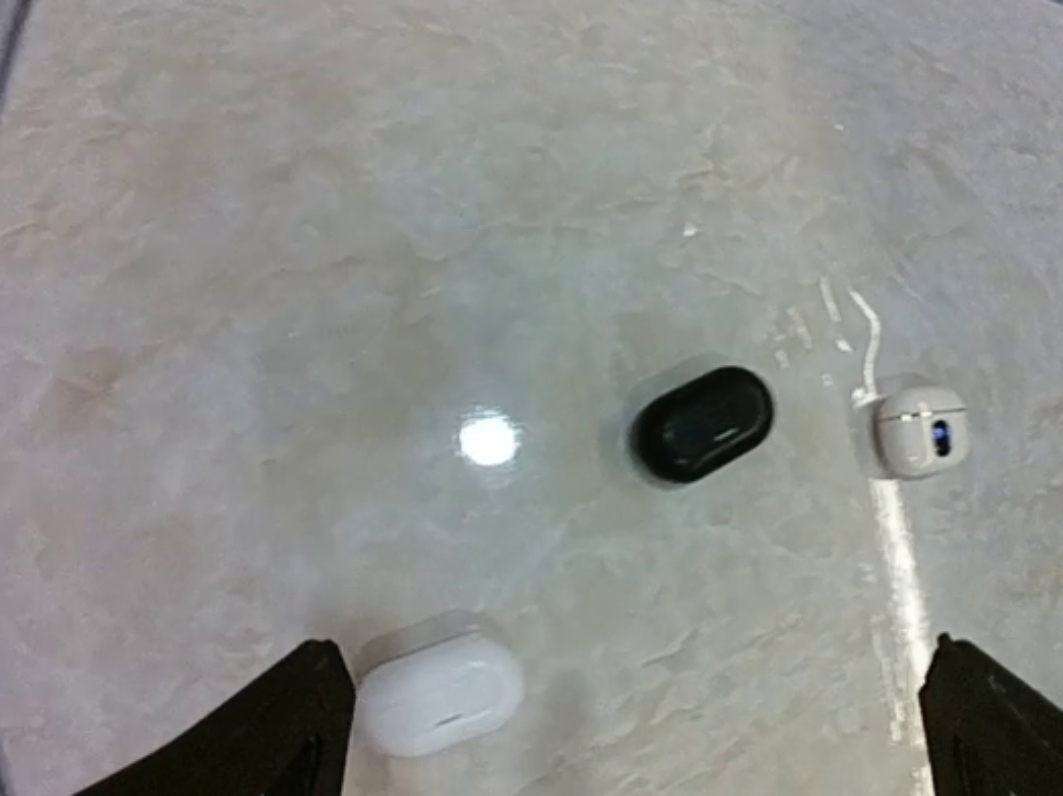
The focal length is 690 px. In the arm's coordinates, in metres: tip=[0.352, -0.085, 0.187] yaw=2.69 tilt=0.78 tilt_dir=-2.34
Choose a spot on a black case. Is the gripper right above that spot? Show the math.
Black case: pixel (700, 425)
Where the gripper would land: (498, 593)
Error right in the picture ~ 0.080 m
Error up in the picture ~ 0.072 m
Picture right, in the arm's axes = (cos(yaw), sin(yaw)) = (cos(2.69), sin(2.69)) = (-0.900, 0.436)
Picture up, in the arm's axes = (-sin(yaw), cos(yaw)) = (-0.436, -0.900)
Move = error right * picture right + error up * picture up = 0.080 * (-0.900, 0.436) + 0.072 * (-0.436, -0.900) = (-0.103, -0.030) m
Goal = tip + move = (0.352, -0.085) + (-0.103, -0.030) = (0.249, -0.115) m
Distance to move = sqrt((-0.103)**2 + (-0.030)**2) = 0.107 m
Lined up (within 0.02 m)? 0.107 >= 0.02, so no
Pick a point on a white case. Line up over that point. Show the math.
White case: pixel (440, 691)
Where the gripper would land: (498, 593)
Error right in the picture ~ -0.024 m
Error up in the picture ~ -0.037 m
Picture right, in the arm's axes = (cos(yaw), sin(yaw)) = (cos(2.69), sin(2.69)) = (-0.900, 0.436)
Picture up, in the arm's axes = (-sin(yaw), cos(yaw)) = (-0.436, -0.900)
Move = error right * picture right + error up * picture up = -0.024 * (-0.900, 0.436) + (-0.037) * (-0.436, -0.900) = (0.038, 0.023) m
Goal = tip + move = (0.352, -0.085) + (0.038, 0.023) = (0.390, -0.062) m
Distance to move = sqrt(0.038**2 + 0.023**2) = 0.044 m
Lined up to begin with (within 0.02 m)? 0.044 >= 0.02, so no
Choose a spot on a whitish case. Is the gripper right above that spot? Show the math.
Whitish case: pixel (923, 433)
Where the gripper would land: (498, 593)
Error right in the picture ~ 0.201 m
Error up in the picture ~ 0.071 m
Picture right, in the arm's axes = (cos(yaw), sin(yaw)) = (cos(2.69), sin(2.69)) = (-0.900, 0.436)
Picture up, in the arm's axes = (-sin(yaw), cos(yaw)) = (-0.436, -0.900)
Move = error right * picture right + error up * picture up = 0.201 * (-0.900, 0.436) + 0.071 * (-0.436, -0.900) = (-0.212, 0.024) m
Goal = tip + move = (0.352, -0.085) + (-0.212, 0.024) = (0.140, -0.061) m
Distance to move = sqrt((-0.212)**2 + 0.024**2) = 0.213 m
Lined up (within 0.02 m)? 0.213 >= 0.02, so no
